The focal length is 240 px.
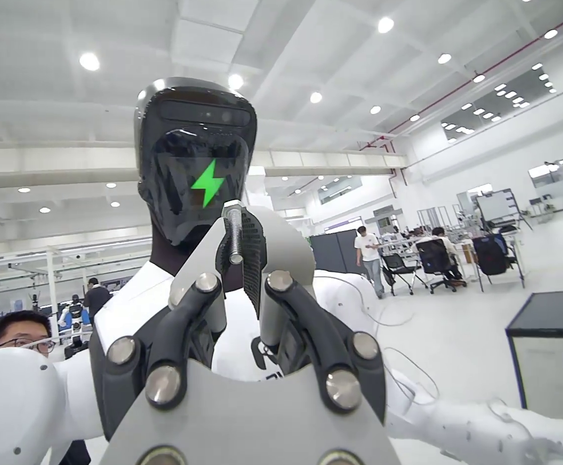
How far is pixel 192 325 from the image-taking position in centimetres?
7.3

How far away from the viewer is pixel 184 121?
0.263 metres

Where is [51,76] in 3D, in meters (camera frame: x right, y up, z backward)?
(-3.266, 2.216, -2.795)

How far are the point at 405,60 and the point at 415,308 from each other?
448.2 centimetres

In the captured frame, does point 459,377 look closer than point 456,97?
Yes

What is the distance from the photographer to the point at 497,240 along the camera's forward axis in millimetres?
2659

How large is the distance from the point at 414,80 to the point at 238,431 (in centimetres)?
663.0

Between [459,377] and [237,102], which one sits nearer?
[237,102]

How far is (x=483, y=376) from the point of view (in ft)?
5.255

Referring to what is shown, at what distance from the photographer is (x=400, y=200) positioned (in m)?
7.132

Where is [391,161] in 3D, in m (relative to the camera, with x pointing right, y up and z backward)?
(3.224, 2.142, -7.344)

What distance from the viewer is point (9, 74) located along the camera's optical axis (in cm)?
251.2

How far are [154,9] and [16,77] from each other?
217.6cm

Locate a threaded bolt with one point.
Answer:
(233, 236)

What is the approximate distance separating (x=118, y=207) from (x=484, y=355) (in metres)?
6.825

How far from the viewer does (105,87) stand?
3262 millimetres

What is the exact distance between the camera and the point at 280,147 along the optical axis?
6176 mm

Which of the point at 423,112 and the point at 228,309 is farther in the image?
the point at 423,112
